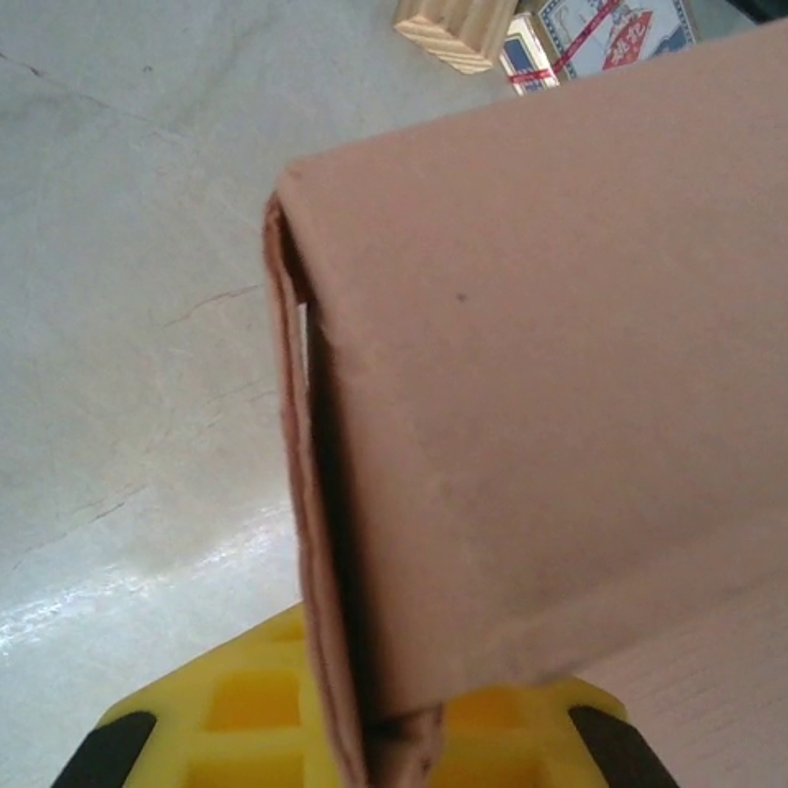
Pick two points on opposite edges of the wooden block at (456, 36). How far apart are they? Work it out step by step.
Real size ≈ 2.8 cm
Edge pixels: (406, 36), (504, 36)
Size in the image = 504 − 406 = 98 px
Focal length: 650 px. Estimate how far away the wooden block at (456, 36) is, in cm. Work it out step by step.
Distance from the camera = focal length × real size / size in the image = 650 × 2.8 / 98 = 18.6 cm
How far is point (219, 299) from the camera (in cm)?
17.7
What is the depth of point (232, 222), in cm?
17.3
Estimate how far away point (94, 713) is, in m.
0.19
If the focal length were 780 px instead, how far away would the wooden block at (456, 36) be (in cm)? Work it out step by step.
Distance from the camera = focal length × real size / size in the image = 780 × 2.8 / 98 = 22.3 cm
